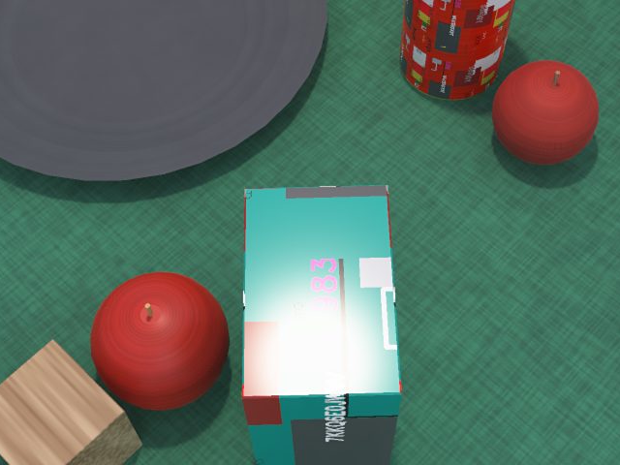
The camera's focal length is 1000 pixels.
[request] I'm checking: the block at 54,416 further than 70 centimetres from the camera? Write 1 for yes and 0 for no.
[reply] 0
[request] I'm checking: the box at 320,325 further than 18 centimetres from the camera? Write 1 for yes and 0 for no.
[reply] 1
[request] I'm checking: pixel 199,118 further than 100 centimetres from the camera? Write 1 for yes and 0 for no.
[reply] 0
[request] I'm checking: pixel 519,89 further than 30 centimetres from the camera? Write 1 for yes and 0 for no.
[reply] 1
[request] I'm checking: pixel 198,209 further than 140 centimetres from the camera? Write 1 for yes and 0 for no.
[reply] 0
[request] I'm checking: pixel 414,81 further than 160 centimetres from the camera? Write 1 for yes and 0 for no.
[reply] 0
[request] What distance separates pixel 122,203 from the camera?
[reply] 61.4 centimetres
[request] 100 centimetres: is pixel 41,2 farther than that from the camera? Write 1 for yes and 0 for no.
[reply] 0
